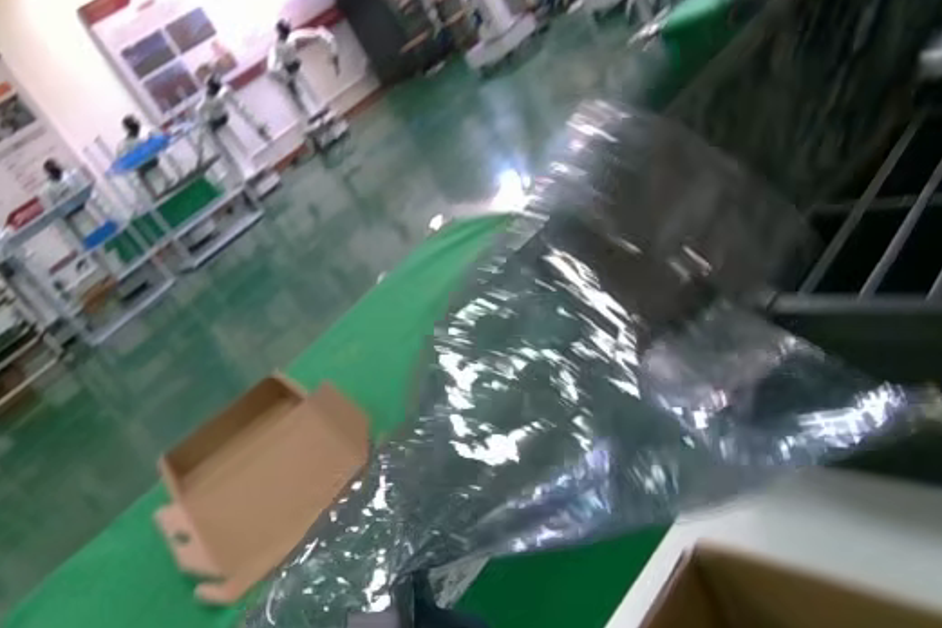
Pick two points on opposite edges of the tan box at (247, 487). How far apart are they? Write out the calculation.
Real span ≈ 29.5 cm
Opposite edges: (172, 551), (349, 402)
Span in the image = √((349 − 172)² + (551 − 402)²) = 231 px
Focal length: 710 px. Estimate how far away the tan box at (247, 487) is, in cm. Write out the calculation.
Distance = focal length × real span / span in the image = 710 × 29.5 / 231 = 90.7 cm
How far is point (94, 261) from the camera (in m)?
6.806
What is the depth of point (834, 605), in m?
0.290
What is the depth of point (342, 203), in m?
5.978
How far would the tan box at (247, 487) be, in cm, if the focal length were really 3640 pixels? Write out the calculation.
Distance = focal length × real span / span in the image = 3640 × 29.5 / 231 = 464.8 cm
